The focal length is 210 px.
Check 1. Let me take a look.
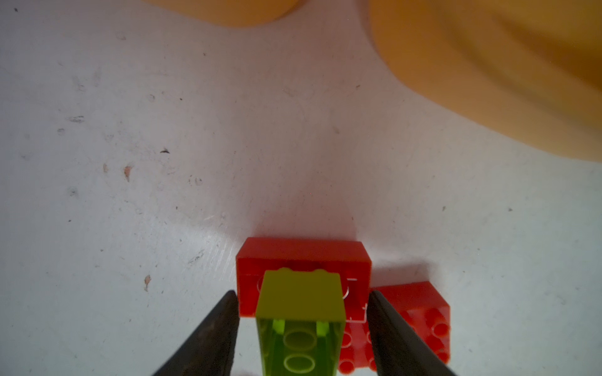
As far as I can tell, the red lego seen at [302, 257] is 10.1 cm from the camera.
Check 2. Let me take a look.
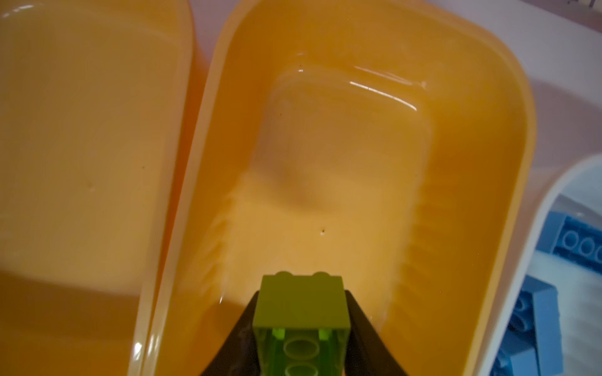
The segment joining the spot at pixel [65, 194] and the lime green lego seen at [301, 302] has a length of 18.2 cm.
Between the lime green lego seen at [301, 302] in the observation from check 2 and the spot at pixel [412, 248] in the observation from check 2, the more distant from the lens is the spot at pixel [412, 248] in the observation from check 2.
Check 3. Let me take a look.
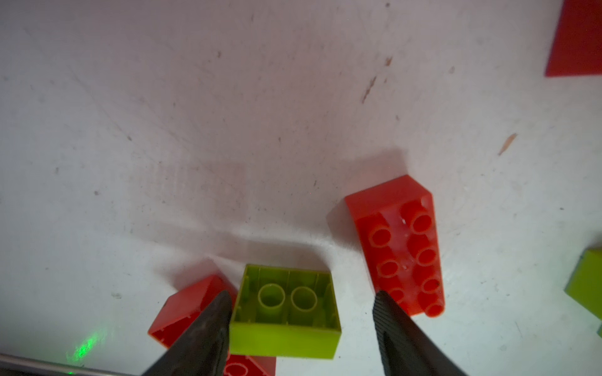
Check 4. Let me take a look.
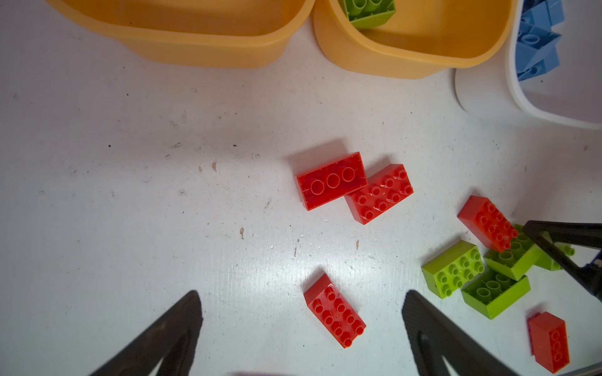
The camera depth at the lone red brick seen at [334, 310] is 21.1 cm.
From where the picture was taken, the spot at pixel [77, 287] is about 17.9 cm away.
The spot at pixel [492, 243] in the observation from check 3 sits 11.5 cm from the camera.
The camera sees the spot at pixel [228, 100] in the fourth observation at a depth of 19.1 cm.
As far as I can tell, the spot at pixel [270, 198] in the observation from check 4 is 20.7 cm from the camera.
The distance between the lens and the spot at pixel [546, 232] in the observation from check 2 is 16.4 cm.
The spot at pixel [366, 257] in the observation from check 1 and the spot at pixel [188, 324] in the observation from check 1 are 12.0 cm apart.
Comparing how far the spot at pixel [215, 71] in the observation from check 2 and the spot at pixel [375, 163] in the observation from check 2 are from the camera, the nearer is the spot at pixel [215, 71] in the observation from check 2.
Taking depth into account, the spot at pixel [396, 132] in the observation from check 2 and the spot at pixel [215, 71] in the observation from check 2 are 13.2 cm apart.
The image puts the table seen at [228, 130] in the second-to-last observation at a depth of 8.8 cm.
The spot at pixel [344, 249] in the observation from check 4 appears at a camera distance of 22.8 cm.
